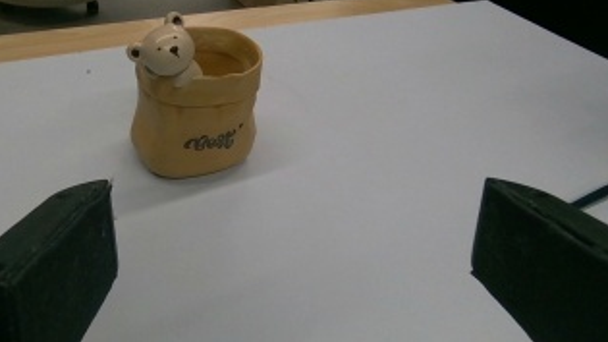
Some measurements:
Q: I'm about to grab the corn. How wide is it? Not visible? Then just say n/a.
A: n/a
